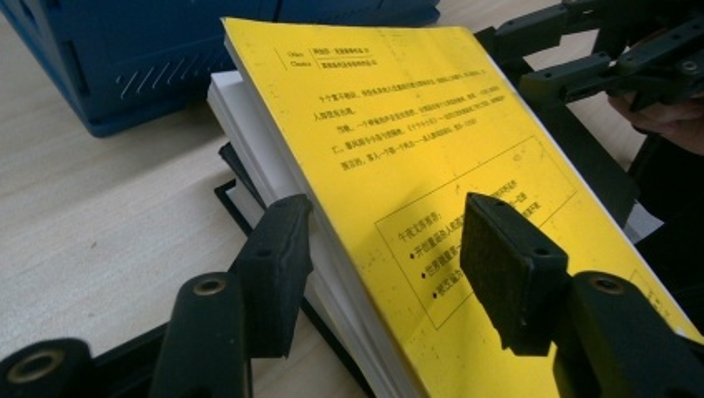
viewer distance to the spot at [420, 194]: 12.5cm
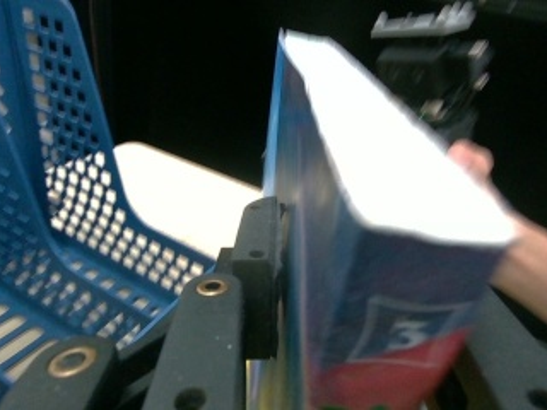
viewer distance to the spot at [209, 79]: 120.1cm
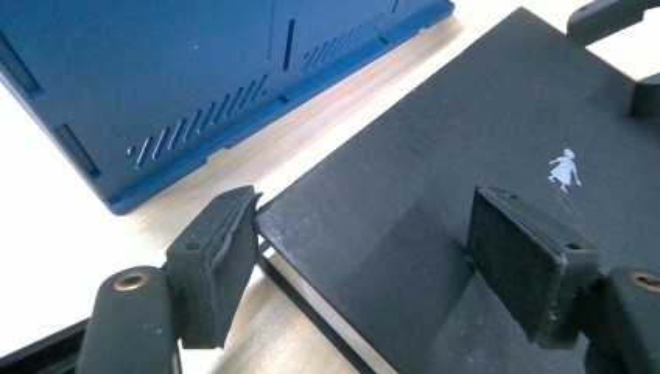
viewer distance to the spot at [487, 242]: 8.3cm
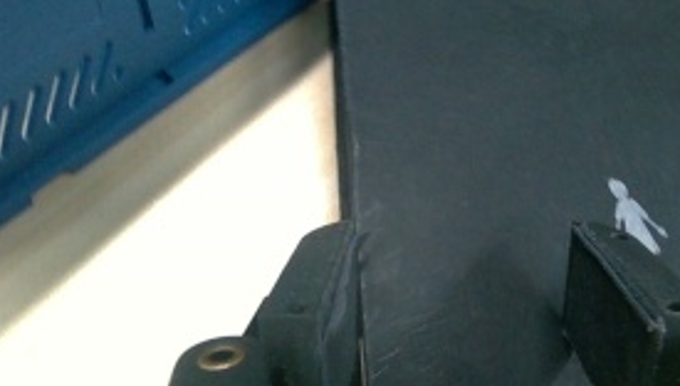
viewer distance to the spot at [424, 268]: 9.8cm
